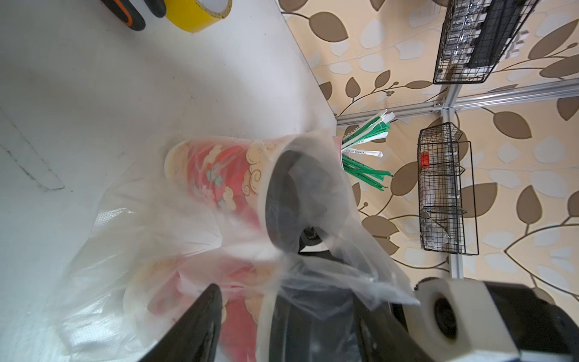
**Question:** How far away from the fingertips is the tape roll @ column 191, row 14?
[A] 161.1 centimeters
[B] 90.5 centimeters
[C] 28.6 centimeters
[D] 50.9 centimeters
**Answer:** C

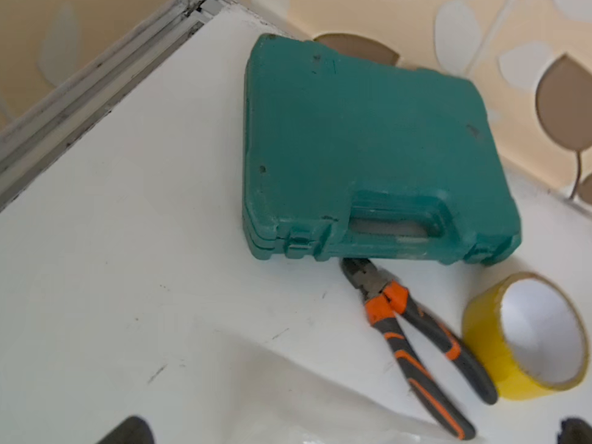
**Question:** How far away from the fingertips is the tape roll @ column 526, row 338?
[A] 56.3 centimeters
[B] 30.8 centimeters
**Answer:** B

